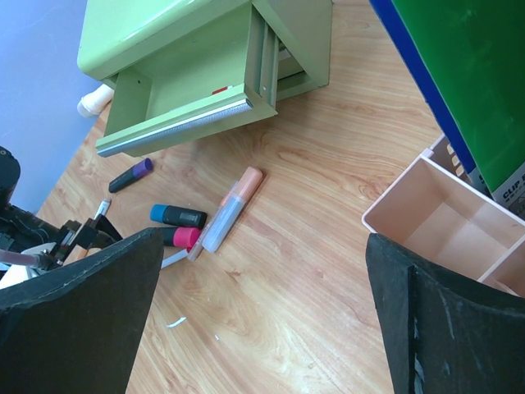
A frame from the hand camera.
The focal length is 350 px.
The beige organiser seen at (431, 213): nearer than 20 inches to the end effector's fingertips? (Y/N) Y
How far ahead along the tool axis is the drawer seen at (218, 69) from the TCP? About 32.4 centimeters, forward only.
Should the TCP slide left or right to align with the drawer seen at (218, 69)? Left, as far as I can tell.
